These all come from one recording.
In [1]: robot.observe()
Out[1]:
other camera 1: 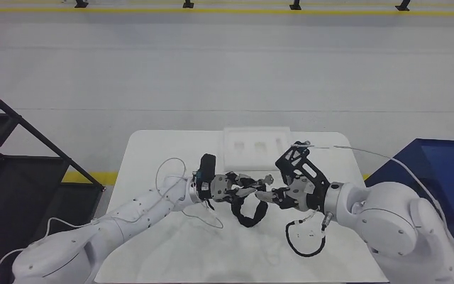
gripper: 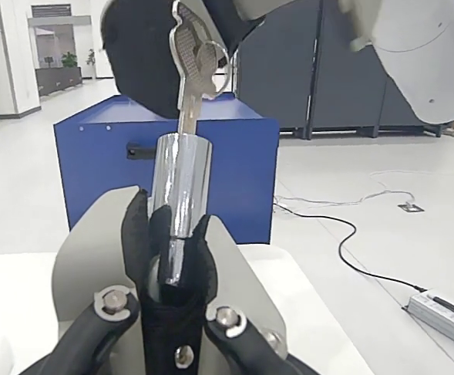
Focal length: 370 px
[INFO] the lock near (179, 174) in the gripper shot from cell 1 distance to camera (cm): 12.5
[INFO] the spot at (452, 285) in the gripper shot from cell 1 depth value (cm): 170.2
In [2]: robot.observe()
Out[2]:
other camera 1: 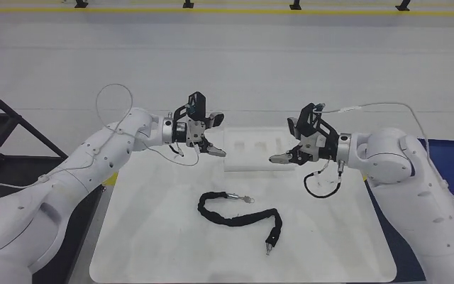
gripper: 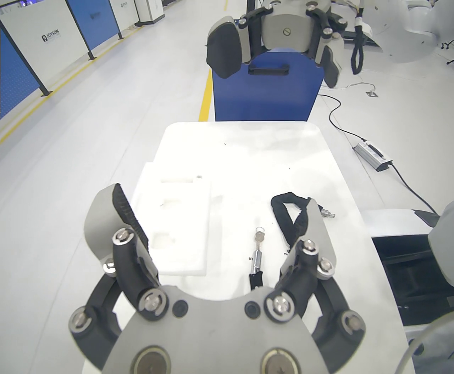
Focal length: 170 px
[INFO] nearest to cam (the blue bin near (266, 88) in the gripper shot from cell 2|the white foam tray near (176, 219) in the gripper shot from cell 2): white foam tray
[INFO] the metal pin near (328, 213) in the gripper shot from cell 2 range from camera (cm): 42.3
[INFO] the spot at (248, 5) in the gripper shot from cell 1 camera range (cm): 18.7
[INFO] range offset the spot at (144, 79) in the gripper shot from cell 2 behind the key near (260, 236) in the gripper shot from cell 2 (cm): 198.2
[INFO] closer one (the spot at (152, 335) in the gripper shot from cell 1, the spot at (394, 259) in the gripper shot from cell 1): spot at (152, 335) in the gripper shot from cell 1
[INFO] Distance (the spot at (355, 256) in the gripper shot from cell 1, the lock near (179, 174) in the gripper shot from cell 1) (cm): 193.7
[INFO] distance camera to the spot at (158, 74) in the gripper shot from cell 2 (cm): 244.9
